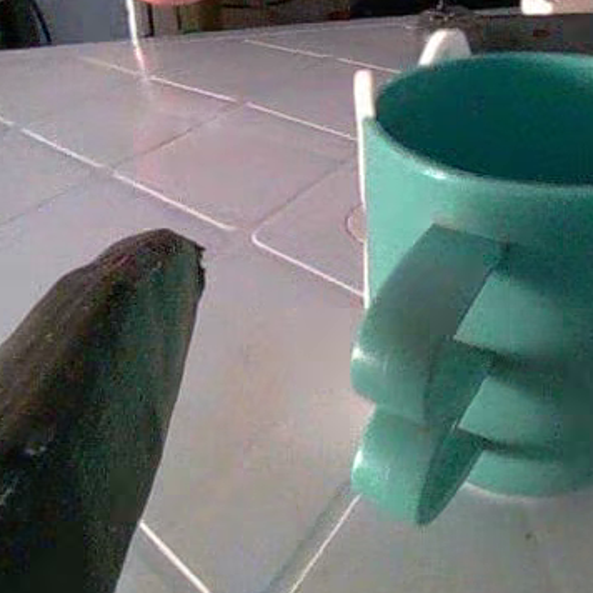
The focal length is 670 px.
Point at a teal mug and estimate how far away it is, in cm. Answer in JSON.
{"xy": [550, 279], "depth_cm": 12.8}
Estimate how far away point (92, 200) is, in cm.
32.4
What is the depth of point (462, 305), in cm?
11.5
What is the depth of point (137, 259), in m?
0.083
